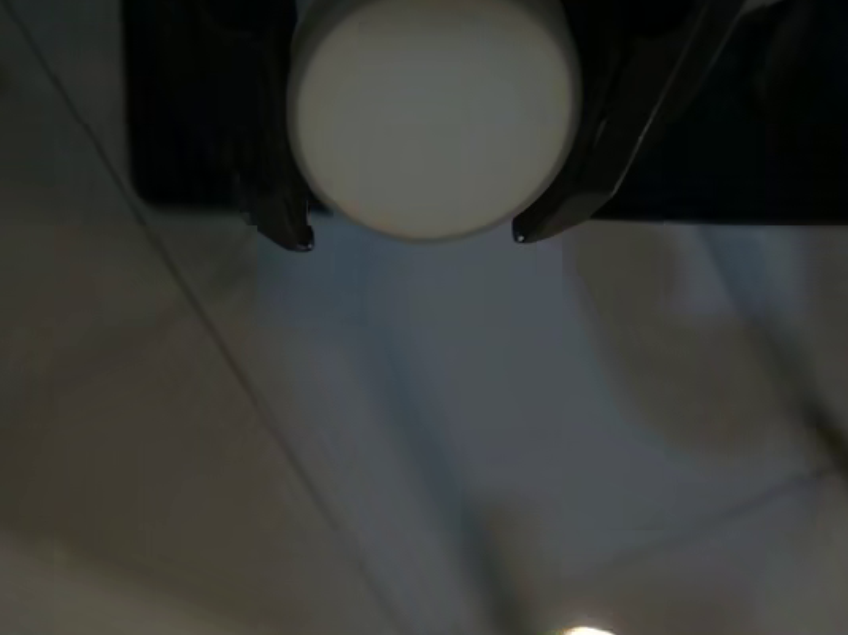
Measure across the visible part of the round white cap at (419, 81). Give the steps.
Real span ≈ 3.2 cm
Opposite edges: (289, 81), (578, 81)
Apparent span = 578 - 289 = 289 px
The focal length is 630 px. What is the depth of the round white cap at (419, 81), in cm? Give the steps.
Depth = focal length * real span / apparent span = 630 * 3.2 / 289 = 7.0 cm
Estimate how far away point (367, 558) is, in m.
0.946
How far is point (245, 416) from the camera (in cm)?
90.7
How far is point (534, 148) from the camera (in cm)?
7.3
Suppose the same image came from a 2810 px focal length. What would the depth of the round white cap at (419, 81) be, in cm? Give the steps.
Depth = focal length * real span / apparent span = 2810 * 3.2 / 289 = 31.1 cm
